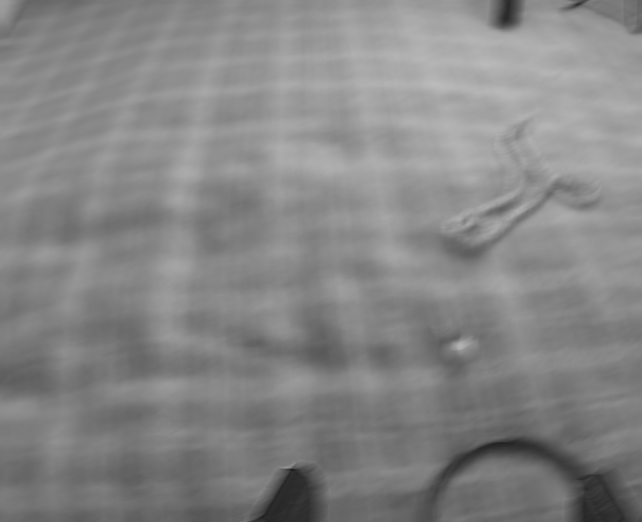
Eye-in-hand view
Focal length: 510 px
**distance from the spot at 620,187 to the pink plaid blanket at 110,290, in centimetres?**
27.4 cm

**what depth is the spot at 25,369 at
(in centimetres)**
19.2 cm

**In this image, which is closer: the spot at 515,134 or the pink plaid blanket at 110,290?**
the pink plaid blanket at 110,290

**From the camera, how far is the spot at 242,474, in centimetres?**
16.6 cm

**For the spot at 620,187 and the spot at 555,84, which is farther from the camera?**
the spot at 555,84

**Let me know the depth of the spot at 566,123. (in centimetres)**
29.5 cm

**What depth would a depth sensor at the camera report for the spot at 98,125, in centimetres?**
28.8 cm

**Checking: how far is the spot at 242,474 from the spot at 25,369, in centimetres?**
11.0 cm

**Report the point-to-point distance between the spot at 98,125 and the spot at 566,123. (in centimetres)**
29.4 cm

